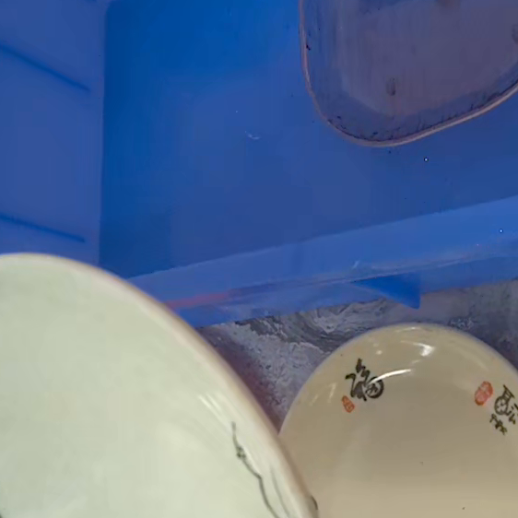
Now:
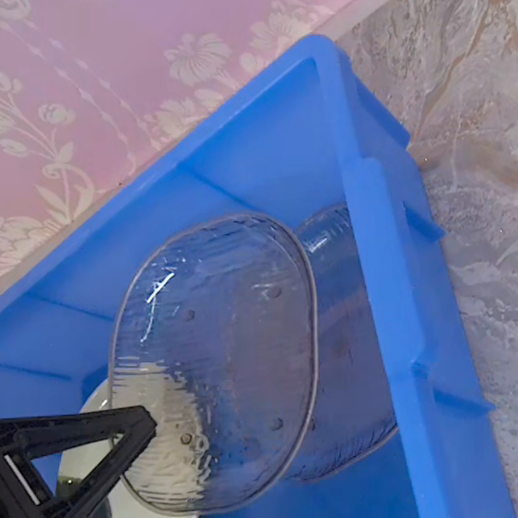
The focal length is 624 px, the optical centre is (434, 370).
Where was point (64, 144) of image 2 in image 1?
out of view
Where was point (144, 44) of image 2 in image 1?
out of view
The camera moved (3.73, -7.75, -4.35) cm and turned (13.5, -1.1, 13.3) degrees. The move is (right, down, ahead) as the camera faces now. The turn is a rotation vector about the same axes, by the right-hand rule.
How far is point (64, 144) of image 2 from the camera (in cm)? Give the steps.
Match in image 1: out of view, so can't triangulate
Estimated depth ≈ 51.2 cm
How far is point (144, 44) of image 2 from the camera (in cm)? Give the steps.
Match in image 1: out of view, so can't triangulate
Estimated depth ≈ 44.4 cm
